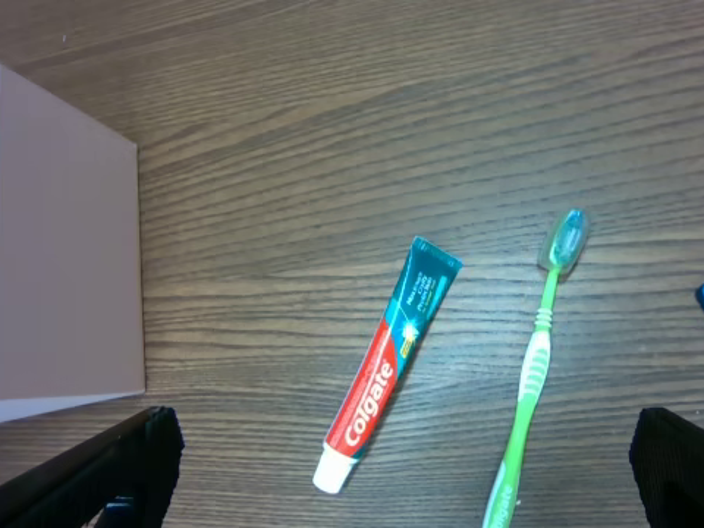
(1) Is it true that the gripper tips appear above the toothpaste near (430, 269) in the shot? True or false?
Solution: False.
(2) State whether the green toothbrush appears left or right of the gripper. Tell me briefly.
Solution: The answer is right.
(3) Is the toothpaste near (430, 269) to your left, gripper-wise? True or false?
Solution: False
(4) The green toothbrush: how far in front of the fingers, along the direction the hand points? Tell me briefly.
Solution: Close to 0.159 m.
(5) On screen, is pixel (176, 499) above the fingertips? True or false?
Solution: False.
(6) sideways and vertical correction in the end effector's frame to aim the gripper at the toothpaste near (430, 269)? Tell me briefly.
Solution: Move 0.017 m right and 0.044 m down.
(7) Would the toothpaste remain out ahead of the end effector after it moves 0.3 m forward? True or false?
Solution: False
